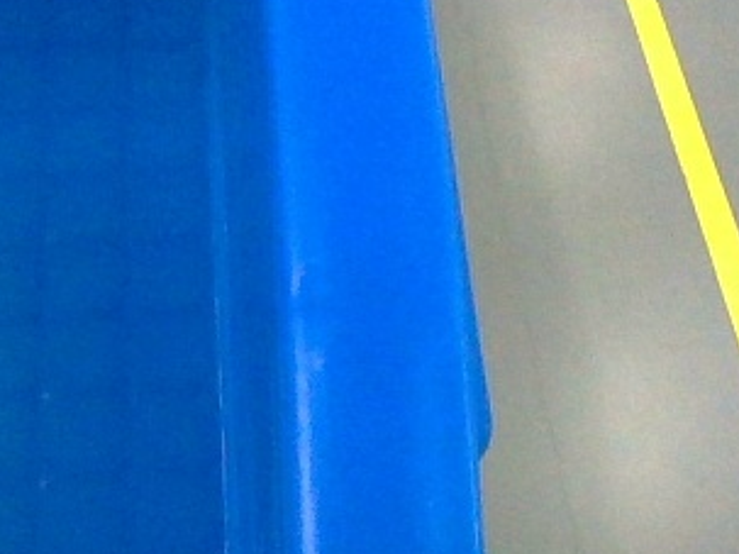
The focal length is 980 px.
The surface at x=184, y=91 is farther from the camera than the surface at x=342, y=511 by 203 mm.
Judging by eye, the surface at x=440, y=445 is 77 mm from the camera.
Of the pair the surface at x=471, y=543 and the surface at x=35, y=355, the one farther out is the surface at x=35, y=355.
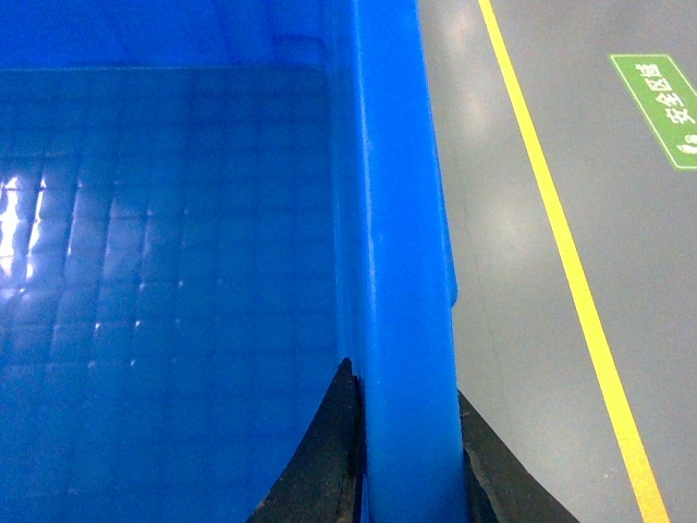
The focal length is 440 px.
Judging by eye, the surface at x=319, y=410 is 77 mm from the camera.
Of the pair the surface at x=174, y=34 and the surface at x=417, y=264, the one farther out is the surface at x=174, y=34.
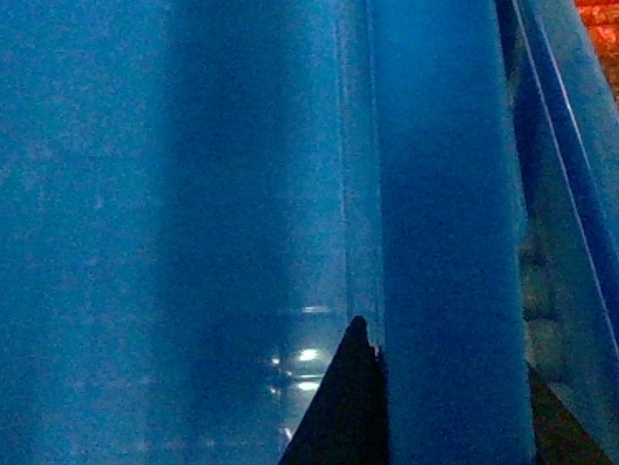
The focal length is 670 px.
Judging by eye, the blue box at x=611, y=271 is 167 mm from the camera.
Of the pair the surface at x=199, y=140 and the surface at x=558, y=102, the one farther out is the surface at x=199, y=140.
